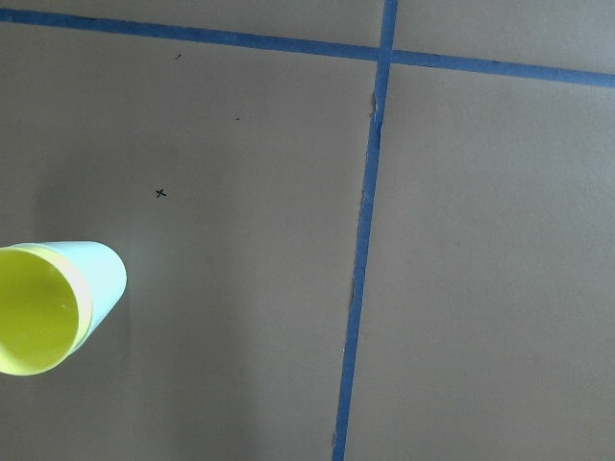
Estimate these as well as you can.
The spot at (x=554, y=387) has a depth from the camera of 38.2 cm.
As the crow flies, the spot at (x=303, y=316) to the spot at (x=73, y=255) is 17.7 cm.
distance from the spot at (x=147, y=129) to the spot at (x=549, y=205) is roughly 32.8 cm
From where the picture was taken, the spot at (x=283, y=342) is about 36.9 cm away.
By my estimate, the spot at (x=73, y=255) is 28.4 cm from the camera.
The z-distance from the camera to the spot at (x=147, y=129) is 34.6 cm.
Straight-line distance, the spot at (x=283, y=342) to the spot at (x=554, y=387): 23.7 cm.
